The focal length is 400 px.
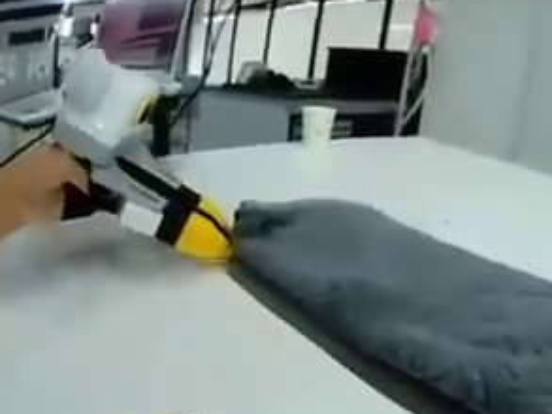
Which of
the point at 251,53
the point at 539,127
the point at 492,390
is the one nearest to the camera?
the point at 492,390

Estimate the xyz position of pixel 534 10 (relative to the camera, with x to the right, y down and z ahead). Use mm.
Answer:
(1565, -1379, 1995)

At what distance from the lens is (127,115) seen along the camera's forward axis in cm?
28.0

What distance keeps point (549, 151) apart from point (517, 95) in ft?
1.439

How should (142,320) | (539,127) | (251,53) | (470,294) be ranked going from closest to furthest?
(470,294) < (142,320) < (539,127) < (251,53)

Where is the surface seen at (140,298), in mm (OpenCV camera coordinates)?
(-108, 66, 292)

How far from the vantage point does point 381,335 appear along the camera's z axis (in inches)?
8.63

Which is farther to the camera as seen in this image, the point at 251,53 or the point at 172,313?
the point at 251,53

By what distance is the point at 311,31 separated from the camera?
176.99 inches

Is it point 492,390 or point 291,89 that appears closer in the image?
point 492,390

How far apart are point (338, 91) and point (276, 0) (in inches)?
112.65

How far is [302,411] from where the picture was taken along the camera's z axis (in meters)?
0.190

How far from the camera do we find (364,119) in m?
2.602

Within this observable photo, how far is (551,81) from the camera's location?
6.646ft

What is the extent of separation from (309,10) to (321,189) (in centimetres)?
459.0

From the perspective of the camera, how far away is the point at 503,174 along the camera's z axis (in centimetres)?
74.9

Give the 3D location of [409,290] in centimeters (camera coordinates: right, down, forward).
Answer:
(8.4, 5.4, 24.0)

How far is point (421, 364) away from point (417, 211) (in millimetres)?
322

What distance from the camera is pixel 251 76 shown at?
9.906 feet

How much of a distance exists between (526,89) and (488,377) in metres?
2.624

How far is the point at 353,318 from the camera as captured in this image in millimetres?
238

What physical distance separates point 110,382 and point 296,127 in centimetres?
218.7

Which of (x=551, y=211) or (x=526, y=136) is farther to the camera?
(x=526, y=136)
